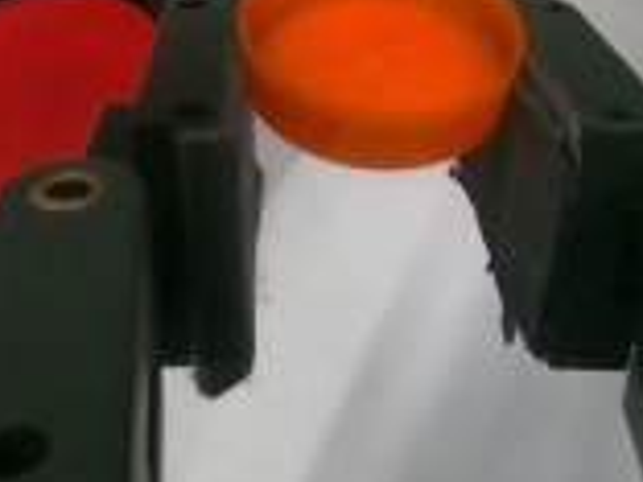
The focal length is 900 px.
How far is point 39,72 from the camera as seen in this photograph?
0.18 meters

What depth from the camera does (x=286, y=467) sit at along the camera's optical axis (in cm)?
15.5

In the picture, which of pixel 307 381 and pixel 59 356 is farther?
pixel 307 381

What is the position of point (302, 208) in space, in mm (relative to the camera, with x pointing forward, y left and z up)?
(176, 4, 7)

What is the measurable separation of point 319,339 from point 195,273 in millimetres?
83

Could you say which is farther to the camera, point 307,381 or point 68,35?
point 68,35

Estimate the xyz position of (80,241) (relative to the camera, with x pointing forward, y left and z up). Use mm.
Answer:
(70, 19, 0)

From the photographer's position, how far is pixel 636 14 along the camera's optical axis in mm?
193

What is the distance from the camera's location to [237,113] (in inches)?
3.37

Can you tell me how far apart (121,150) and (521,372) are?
97 mm

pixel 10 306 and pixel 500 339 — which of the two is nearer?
pixel 10 306

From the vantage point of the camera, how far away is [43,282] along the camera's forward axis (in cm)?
6.6

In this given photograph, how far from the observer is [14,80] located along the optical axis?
17.7cm

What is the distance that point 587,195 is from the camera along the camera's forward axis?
80 mm

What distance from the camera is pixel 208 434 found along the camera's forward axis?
15.8 centimetres

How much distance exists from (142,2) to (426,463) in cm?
10.7

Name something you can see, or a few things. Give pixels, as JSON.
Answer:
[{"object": "shallow orange plastic cap", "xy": [381, 47]}]
